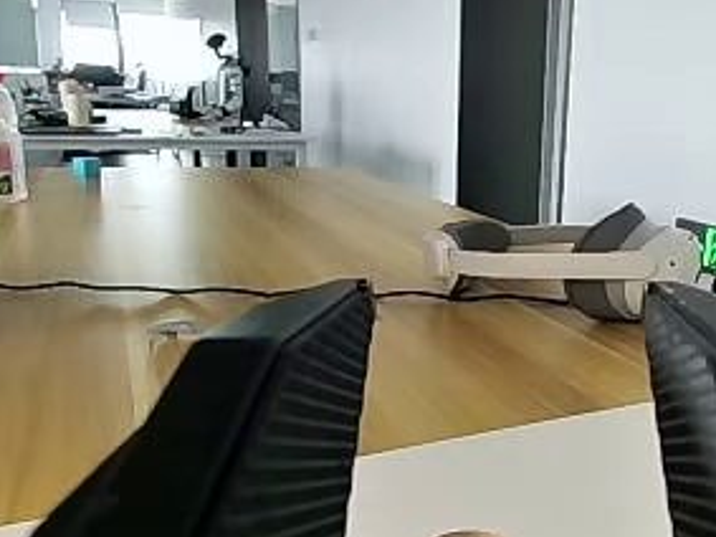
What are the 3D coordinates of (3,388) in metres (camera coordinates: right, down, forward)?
(-0.238, 0.083, 0.601)

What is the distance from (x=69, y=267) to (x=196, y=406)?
92.8 centimetres

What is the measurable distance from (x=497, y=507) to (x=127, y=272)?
2.047 ft

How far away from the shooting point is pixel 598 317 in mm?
733

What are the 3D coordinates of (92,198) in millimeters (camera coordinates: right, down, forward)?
(-429, -117, 1411)

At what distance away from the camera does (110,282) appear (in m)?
0.89

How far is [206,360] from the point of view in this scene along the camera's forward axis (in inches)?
2.97

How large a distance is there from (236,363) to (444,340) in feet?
2.04

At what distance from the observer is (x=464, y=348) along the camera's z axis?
66.4cm

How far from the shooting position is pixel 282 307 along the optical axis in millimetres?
86

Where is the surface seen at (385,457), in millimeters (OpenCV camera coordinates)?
(17, 113, 468)

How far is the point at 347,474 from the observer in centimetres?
9.0

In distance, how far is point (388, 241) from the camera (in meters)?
1.09

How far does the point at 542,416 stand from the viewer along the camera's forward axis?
51.9cm

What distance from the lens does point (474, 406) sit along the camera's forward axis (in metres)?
0.54

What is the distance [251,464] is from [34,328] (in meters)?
0.72

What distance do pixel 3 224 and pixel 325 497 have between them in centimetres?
118.4
